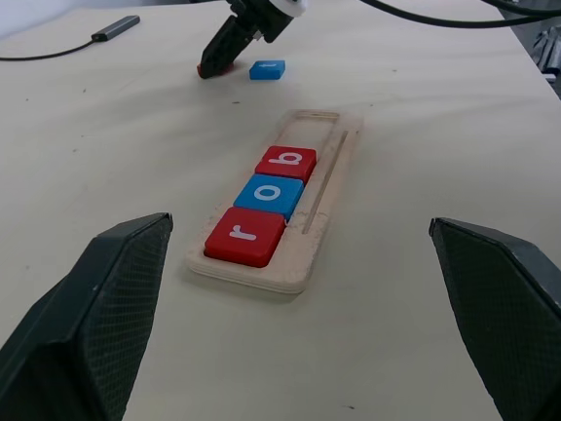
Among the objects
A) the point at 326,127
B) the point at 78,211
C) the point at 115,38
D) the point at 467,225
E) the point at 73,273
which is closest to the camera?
the point at 73,273

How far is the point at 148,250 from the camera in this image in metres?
0.084

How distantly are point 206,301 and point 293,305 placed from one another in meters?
0.041

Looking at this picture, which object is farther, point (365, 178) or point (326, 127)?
point (326, 127)

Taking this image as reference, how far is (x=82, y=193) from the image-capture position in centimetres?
25.7

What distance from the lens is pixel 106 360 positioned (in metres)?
0.064

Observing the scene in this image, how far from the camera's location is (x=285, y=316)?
16.9 cm

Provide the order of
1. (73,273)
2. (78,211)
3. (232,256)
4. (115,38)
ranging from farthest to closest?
(115,38), (78,211), (232,256), (73,273)

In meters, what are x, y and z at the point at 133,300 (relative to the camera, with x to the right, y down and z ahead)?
(-0.029, 0.018, 0.075)

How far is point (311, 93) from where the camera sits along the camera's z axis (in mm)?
361

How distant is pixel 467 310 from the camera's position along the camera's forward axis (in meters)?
0.087

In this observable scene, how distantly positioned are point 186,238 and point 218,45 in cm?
25.1

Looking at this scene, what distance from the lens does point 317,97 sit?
1.153 ft

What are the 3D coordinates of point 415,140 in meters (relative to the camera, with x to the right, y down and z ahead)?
(0.098, -0.051, 0.279)

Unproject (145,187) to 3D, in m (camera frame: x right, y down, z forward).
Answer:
(-0.091, -0.015, 0.256)

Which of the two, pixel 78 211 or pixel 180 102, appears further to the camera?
pixel 180 102

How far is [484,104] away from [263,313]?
0.878 ft

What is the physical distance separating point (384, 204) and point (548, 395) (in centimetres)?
16.6

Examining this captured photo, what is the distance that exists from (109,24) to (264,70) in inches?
17.15

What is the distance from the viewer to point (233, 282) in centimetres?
18.7

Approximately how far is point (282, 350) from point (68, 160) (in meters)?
0.238

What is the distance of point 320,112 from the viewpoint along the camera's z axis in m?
0.323

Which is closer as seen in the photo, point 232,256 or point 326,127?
point 232,256
